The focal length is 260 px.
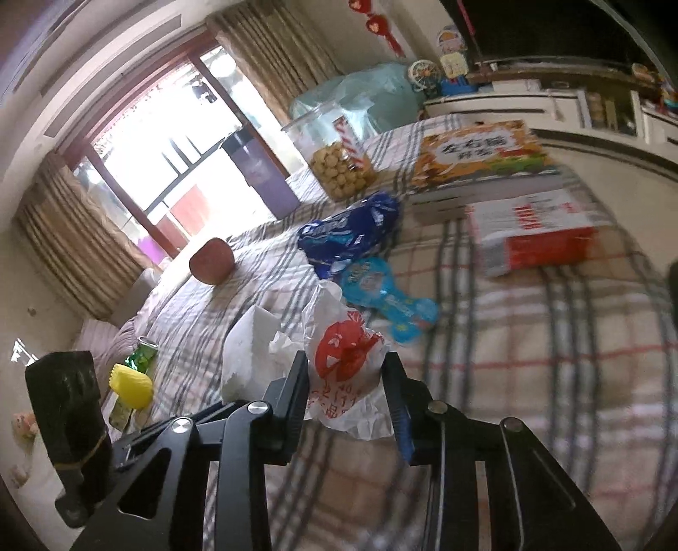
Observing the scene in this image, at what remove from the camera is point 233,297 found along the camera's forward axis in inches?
14.13

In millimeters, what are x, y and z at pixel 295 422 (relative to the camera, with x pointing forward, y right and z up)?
(80, -16, -45)

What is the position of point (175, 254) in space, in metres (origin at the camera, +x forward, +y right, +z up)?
(2.066, -1.582, 0.340)

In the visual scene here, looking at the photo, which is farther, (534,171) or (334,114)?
(334,114)

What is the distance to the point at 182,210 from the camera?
9.615ft

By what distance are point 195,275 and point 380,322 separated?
0.406 m

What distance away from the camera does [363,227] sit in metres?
0.232

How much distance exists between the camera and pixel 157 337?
1.517 ft

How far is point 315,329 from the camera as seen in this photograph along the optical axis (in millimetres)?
111

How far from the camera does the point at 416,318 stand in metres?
0.168

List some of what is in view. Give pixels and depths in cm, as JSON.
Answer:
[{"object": "dark blue wrapper", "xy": [352, 231], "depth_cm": 22.9}, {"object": "white bag", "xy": [348, 369], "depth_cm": 10.8}, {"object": "light blue pack", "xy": [386, 297], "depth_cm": 19.1}]

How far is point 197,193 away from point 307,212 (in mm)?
3412

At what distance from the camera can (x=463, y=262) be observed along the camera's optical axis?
0.179m

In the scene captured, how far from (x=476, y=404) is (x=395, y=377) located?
0.065 m

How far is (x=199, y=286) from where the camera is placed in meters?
0.522

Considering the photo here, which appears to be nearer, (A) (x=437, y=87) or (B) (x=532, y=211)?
(B) (x=532, y=211)

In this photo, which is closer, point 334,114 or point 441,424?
point 441,424

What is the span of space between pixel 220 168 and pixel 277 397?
3.858m
